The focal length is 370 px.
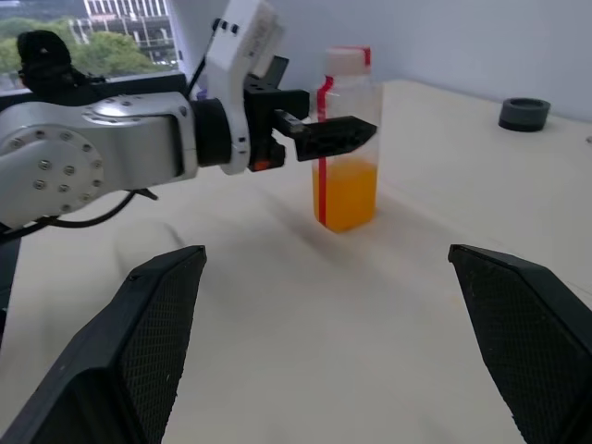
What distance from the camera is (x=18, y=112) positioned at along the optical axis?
0.692ft

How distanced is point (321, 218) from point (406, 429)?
0.210m

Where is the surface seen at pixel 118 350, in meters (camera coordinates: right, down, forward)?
(-0.028, 0.021, 0.058)

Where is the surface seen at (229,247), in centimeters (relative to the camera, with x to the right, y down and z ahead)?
(-5.7, 2.4, 34.5)

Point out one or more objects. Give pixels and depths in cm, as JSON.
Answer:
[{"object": "bottle", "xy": [345, 157], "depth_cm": 32.7}]

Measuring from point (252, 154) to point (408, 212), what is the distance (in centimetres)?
17.9

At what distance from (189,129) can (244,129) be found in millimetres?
42

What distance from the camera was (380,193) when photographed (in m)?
0.414

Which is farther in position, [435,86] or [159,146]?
[435,86]

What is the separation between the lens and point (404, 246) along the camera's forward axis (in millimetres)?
331

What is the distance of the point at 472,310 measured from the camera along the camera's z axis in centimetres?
9.2

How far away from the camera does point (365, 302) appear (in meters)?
0.275

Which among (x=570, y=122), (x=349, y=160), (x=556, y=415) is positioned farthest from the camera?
(x=570, y=122)

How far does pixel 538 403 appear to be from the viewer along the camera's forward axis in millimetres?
67

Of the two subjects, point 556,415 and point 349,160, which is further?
point 349,160

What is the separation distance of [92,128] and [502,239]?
342 millimetres

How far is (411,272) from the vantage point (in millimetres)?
301

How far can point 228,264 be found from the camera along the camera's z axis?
0.322 meters
